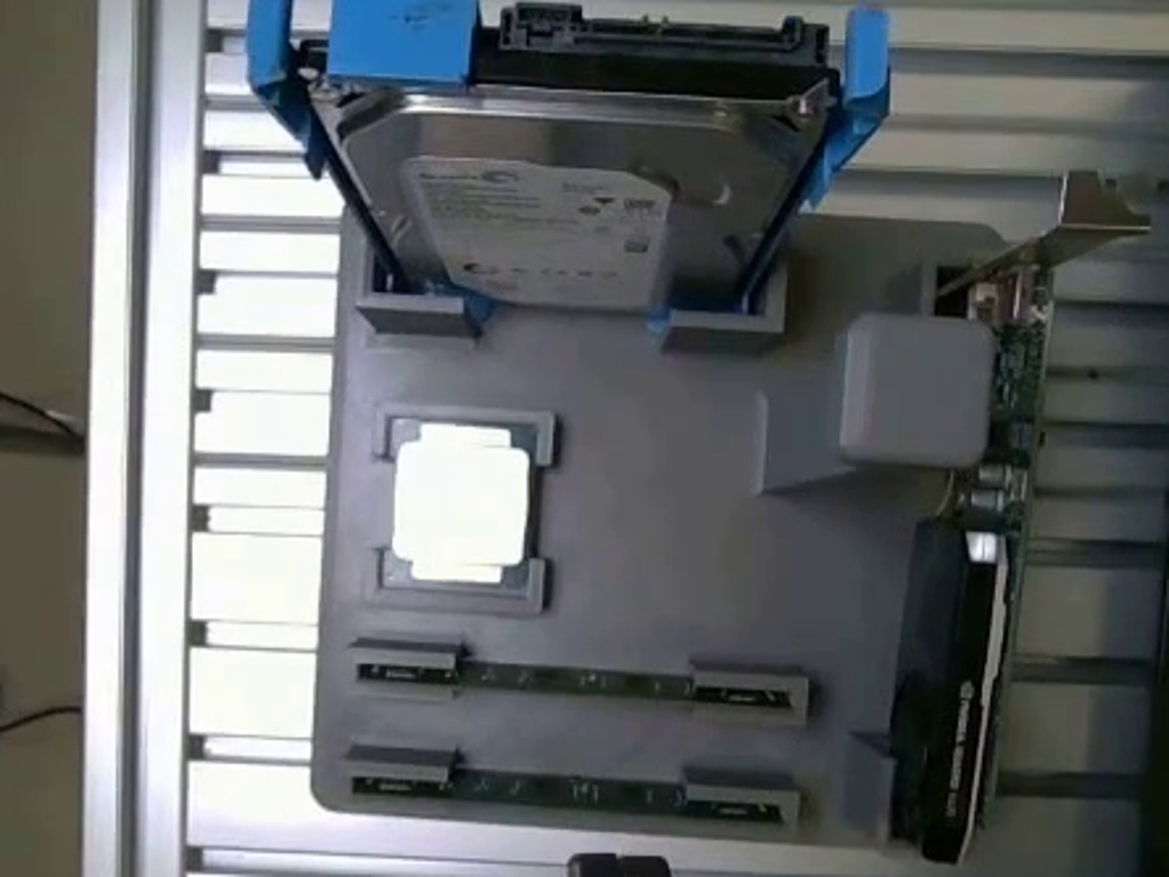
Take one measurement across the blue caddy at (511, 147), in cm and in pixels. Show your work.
True span ≈ 11.1 cm
Edges: (293, 132), (839, 170)
Span in pixels = √((839 − 293)² + (170 − 132)²) = 547 px
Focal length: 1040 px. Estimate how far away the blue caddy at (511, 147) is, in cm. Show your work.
Depth = focal length × true span / span in pixels = 1040 × 11.1 / 547 = 21.1 cm
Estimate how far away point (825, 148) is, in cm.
20.6
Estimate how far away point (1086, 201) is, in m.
0.216
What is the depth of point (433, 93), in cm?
19.2
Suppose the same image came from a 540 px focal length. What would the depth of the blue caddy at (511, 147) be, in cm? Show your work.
Depth = focal length × true span / span in pixels = 540 × 11.1 / 547 = 11.0 cm
